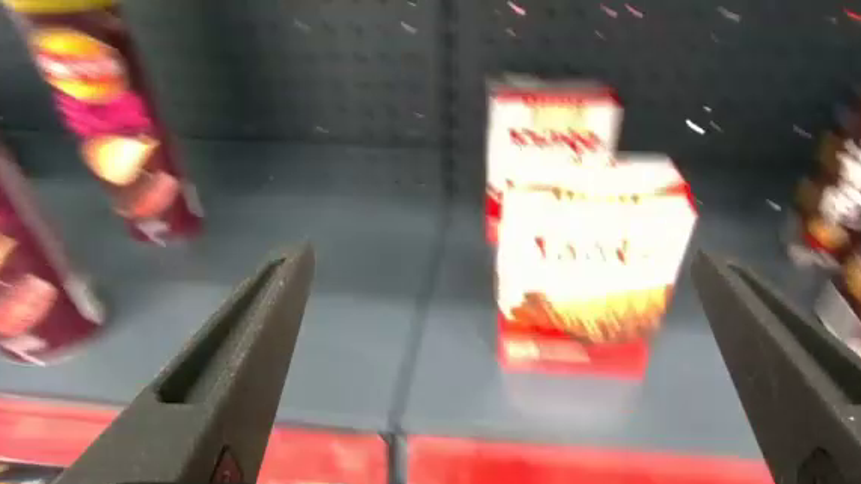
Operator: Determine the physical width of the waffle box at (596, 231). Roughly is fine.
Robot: approximately 11 cm
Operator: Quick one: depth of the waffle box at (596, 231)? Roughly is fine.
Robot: approximately 28 cm
